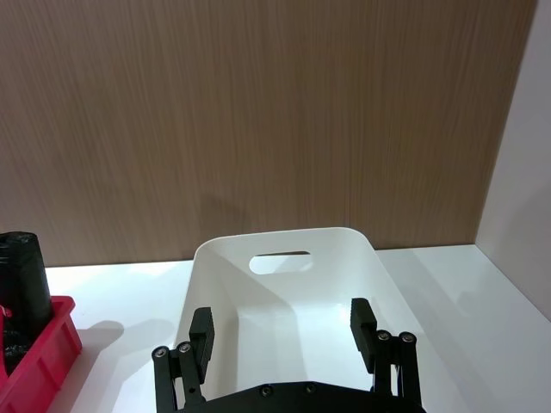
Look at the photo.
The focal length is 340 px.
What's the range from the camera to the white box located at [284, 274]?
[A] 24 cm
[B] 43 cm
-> B
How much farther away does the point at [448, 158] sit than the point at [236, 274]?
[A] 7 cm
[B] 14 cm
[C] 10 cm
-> A
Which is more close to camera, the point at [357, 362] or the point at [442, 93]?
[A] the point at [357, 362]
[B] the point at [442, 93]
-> A
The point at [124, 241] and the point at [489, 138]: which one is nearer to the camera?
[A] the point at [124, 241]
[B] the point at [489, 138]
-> B
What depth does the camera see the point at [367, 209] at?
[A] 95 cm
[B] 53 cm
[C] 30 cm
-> B
